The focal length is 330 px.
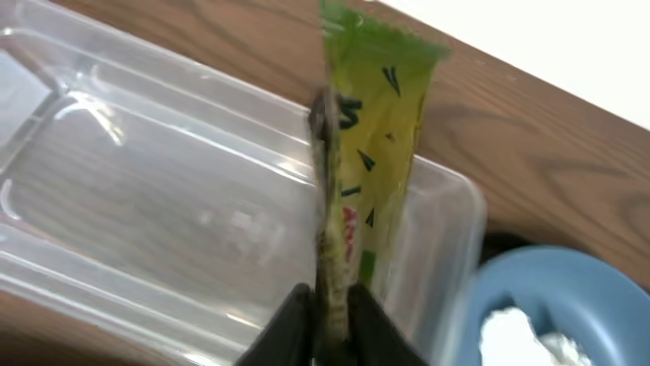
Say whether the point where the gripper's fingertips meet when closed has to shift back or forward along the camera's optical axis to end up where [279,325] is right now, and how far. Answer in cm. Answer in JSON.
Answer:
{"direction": "back", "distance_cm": 2.7}

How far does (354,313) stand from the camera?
7.4cm

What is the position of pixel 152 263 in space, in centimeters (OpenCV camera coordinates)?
(-12.8, 5.9, 24.0)

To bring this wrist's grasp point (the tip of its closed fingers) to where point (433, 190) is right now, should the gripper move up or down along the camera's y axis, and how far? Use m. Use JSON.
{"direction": "up", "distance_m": 0.028}

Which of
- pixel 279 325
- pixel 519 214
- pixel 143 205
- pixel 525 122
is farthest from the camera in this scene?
pixel 525 122

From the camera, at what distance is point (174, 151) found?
267mm

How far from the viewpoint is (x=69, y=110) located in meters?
0.263

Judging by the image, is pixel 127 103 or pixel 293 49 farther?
pixel 293 49

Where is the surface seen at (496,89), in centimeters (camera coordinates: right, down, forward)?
(17.4, -9.6, 33.7)

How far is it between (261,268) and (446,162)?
0.189 m

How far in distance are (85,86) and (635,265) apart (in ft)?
1.673

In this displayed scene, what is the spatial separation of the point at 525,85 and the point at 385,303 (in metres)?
0.270

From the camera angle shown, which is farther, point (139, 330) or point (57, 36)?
point (57, 36)

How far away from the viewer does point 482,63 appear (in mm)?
344

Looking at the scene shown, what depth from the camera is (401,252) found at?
0.888 feet

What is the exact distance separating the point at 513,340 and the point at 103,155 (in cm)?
33.9

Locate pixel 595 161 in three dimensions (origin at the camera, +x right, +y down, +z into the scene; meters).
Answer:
(0.272, -0.023, 0.330)

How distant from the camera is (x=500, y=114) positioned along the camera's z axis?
32.9 cm

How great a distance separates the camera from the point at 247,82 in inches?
11.69

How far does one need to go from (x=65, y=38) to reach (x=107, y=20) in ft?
0.124

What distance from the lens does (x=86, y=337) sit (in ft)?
0.727

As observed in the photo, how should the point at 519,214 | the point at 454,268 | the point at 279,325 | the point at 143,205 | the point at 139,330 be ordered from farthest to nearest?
the point at 519,214 > the point at 454,268 > the point at 143,205 > the point at 139,330 > the point at 279,325

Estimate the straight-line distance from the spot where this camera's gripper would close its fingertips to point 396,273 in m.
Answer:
0.183

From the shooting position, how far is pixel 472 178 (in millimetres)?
303

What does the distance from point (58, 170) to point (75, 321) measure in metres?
0.113

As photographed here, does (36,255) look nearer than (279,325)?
No

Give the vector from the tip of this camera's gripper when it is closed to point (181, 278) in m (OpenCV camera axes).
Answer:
(-0.106, 0.035, 0.145)
